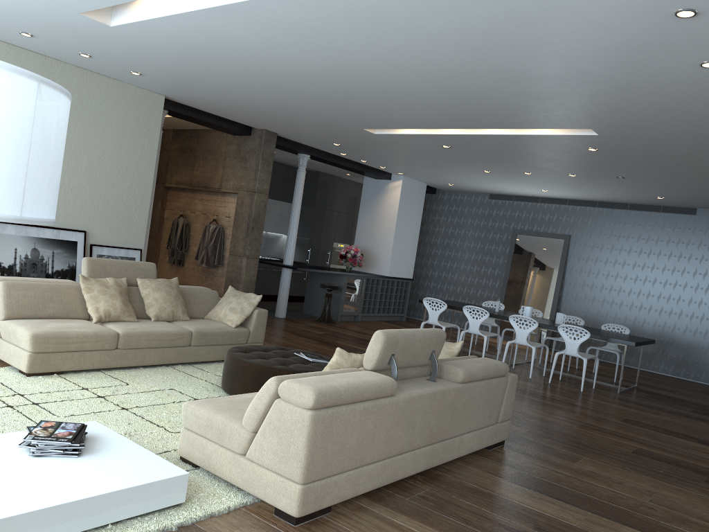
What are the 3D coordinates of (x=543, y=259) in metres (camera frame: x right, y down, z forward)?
(3.80, -0.13, 12.33)

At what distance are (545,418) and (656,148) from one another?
10.5 feet

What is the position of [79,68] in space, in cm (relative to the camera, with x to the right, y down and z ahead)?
(-315, -227, 704)

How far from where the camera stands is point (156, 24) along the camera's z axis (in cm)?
507

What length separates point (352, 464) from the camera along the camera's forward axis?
3.35 metres

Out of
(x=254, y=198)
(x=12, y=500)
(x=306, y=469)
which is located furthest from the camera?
(x=254, y=198)

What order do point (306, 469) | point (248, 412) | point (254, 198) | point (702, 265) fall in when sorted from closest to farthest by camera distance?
point (306, 469), point (248, 412), point (254, 198), point (702, 265)

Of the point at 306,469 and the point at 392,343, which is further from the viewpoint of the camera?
the point at 392,343

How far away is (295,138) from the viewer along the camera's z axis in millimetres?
9841

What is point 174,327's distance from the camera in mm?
5988

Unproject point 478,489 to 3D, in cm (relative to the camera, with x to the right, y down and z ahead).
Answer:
(80, 144, 396)

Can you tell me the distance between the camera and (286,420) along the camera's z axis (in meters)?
3.12

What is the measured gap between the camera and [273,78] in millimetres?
6250

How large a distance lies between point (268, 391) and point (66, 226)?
5.04 m

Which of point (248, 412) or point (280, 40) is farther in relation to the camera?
point (280, 40)

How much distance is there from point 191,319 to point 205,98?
115 inches

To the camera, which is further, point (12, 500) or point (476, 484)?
point (476, 484)

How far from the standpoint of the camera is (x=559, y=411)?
6.61 meters

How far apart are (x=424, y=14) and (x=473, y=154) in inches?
195

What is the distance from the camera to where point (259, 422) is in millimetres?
3244

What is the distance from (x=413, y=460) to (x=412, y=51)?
3.04 m

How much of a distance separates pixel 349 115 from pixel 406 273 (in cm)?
599

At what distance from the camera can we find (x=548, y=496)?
4.02m
